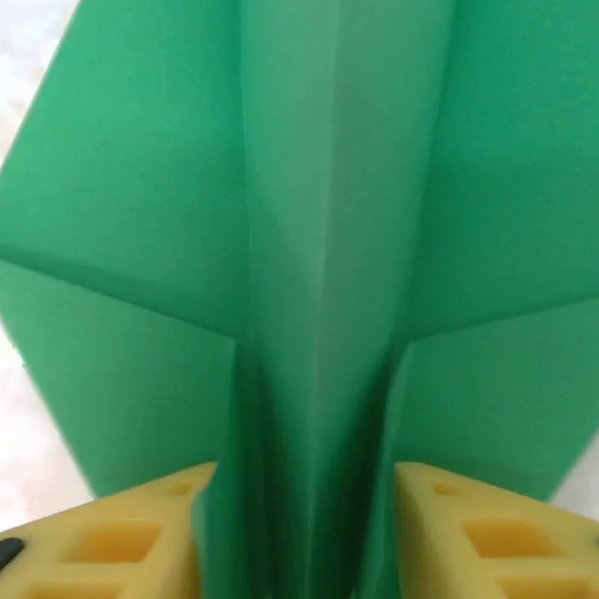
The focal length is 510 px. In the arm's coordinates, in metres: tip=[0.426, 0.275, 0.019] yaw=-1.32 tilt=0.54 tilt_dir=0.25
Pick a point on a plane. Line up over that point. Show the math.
Plane: pixel (336, 213)
Going straight down, the gripper lands at: (314, 486)
Offset right in the image ≈ 0.003 m
Offset up in the image ≈ 0.048 m
Image right, in the arm's axes = (cos(yaw), sin(yaw)) = (cos(-1.32), sin(-1.32)) = (0.248, -0.969)
Image up, in the arm's axes = (-sin(yaw), cos(yaw)) = (0.969, 0.248)
Move = offset right · image right + offset up · image up = 0.003 · (0.248, -0.969) + 0.048 · (0.969, 0.248) = (0.047, 0.009) m
Target = tip + move = (0.426, 0.275) + (0.047, 0.009) = (0.473, 0.284) m
Distance to move = √(0.047² + 0.009²) = 0.048 m
Already lined up (within 0.02 m)? 0.048 ≥ 0.02, so no
